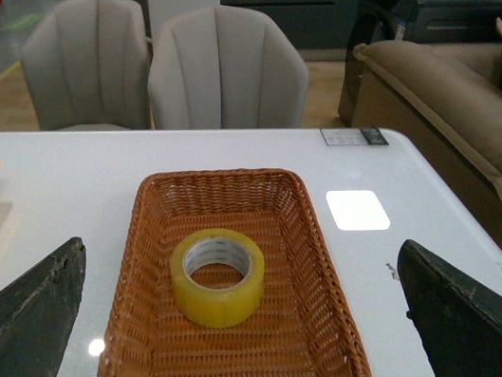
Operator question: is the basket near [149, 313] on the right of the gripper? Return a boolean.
False

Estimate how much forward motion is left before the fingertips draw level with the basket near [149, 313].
212 millimeters.

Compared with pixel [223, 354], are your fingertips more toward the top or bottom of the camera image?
Top.

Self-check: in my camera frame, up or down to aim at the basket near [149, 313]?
Down.

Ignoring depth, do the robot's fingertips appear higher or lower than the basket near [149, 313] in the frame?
Higher.

